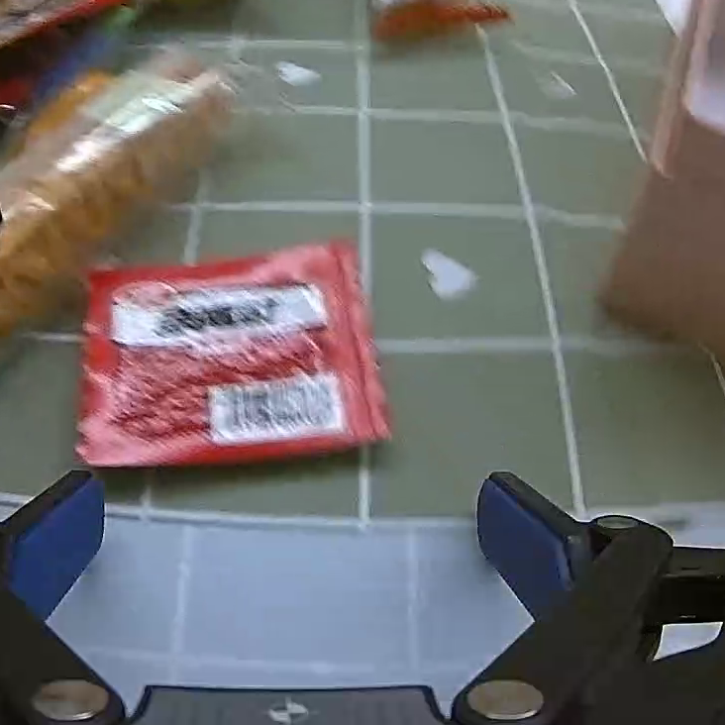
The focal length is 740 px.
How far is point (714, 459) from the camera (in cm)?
16.3
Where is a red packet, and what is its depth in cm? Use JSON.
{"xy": [225, 354], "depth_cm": 18.1}
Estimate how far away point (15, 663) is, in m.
0.060
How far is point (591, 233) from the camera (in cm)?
21.1
